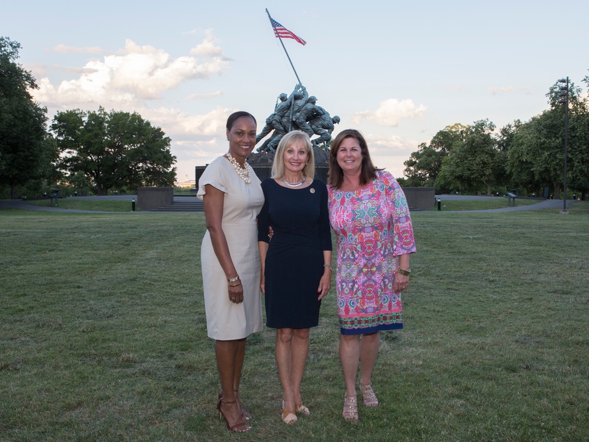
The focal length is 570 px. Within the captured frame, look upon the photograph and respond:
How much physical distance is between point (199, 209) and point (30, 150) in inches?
528

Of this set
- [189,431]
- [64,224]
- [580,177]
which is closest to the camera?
[189,431]

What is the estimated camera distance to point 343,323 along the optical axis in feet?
12.1

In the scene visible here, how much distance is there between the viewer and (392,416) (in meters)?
3.61

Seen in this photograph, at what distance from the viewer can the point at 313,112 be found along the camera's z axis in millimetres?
29763

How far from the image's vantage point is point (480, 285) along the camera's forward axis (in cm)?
815

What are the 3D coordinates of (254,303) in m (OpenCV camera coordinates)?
(-0.25, 0.52, 3.59)

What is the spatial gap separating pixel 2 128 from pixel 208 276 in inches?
1282

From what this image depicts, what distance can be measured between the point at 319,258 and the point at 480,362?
1.95 meters

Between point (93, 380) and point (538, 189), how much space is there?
59352mm

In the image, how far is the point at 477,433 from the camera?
131 inches

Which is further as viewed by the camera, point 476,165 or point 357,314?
point 476,165

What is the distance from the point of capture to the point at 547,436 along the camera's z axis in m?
3.26

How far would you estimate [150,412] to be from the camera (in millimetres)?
3671

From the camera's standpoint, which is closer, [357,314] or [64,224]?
[357,314]

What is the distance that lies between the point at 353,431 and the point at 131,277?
19.9ft

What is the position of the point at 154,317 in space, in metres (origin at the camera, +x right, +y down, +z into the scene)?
(-1.53, 1.06, 6.25)

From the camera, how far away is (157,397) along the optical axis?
3.93 meters

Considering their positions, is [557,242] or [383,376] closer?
[383,376]

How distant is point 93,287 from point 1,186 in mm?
44878

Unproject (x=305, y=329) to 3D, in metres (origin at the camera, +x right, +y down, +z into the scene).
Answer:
(0.07, 0.69, 3.62)

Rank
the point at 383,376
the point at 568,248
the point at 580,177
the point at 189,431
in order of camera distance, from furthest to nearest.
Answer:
the point at 580,177
the point at 568,248
the point at 383,376
the point at 189,431

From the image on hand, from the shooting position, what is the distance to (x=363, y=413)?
3690mm
